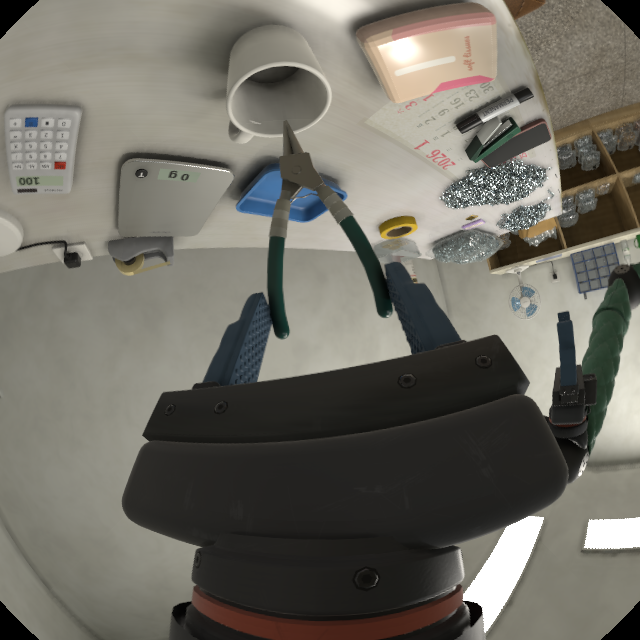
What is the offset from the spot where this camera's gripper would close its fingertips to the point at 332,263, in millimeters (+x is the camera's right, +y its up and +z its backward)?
(73, 327, -1384)

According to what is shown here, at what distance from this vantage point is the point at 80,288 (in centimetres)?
73.3

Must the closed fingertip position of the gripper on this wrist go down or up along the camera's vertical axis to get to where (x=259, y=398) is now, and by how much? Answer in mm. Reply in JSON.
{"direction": "down", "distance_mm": 38}

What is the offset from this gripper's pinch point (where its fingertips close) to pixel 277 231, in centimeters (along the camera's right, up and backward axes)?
(-2.9, 3.6, 0.5)

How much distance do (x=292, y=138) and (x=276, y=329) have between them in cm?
12.7

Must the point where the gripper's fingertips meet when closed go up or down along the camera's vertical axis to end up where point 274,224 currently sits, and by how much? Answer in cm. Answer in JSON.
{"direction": "up", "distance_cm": 4.1}

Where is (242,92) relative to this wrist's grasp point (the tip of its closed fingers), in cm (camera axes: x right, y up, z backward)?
(-7.4, 19.1, -1.0)

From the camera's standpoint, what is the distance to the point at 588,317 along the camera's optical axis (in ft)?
3.96

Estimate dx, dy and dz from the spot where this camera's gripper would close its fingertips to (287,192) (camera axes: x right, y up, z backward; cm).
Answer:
(-2.4, 6.2, 0.7)

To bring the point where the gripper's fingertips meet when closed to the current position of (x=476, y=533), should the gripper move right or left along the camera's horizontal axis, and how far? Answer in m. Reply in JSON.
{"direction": "right", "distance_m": 0.024}

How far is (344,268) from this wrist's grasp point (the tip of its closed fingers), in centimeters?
147.6

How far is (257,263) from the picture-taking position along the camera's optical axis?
4.093 feet

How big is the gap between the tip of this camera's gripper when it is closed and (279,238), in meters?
0.04

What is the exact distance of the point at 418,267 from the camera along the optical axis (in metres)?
2.12

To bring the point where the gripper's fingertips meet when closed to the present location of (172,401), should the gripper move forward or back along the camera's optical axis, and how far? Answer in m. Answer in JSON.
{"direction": "back", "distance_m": 0.080}

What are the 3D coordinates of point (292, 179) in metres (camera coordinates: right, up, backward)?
(-0.017, 0.087, -0.142)

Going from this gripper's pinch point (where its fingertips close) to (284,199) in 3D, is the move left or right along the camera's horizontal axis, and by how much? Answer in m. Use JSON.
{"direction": "left", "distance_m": 0.025}

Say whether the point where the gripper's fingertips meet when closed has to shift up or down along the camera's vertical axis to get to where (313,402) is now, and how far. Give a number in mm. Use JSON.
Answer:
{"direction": "down", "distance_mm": 37}
